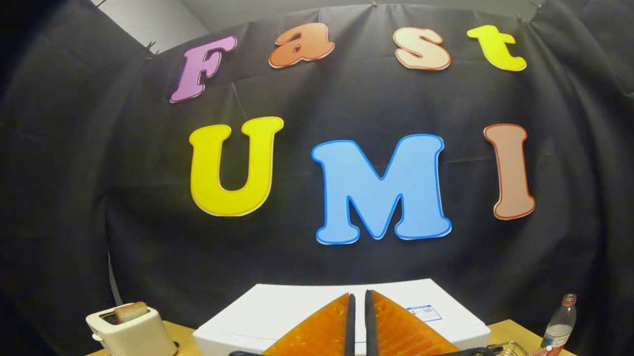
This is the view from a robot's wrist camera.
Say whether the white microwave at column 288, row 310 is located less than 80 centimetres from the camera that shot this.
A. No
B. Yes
B. Yes
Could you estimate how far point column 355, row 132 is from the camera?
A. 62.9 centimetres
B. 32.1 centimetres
A. 62.9 centimetres
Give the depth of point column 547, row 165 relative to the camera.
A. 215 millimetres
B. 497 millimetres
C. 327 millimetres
B. 497 millimetres
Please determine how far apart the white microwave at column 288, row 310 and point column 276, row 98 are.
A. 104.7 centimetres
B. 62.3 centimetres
B. 62.3 centimetres
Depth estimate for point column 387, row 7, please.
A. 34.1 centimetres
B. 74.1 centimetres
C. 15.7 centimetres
B. 74.1 centimetres
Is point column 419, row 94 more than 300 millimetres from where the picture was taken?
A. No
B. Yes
B. Yes
